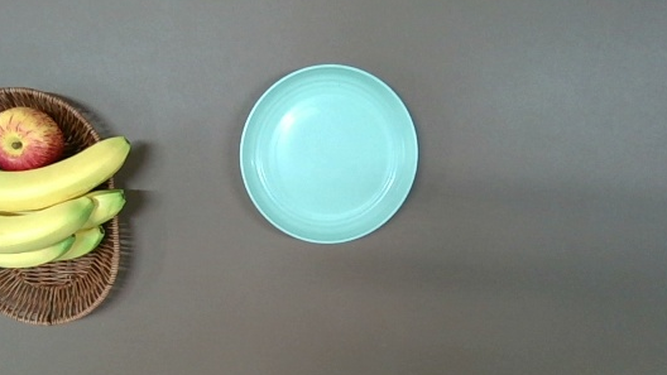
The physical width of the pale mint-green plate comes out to 7.8in.
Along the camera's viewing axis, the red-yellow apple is 20.1in out.
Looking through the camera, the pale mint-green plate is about 22.2in away.
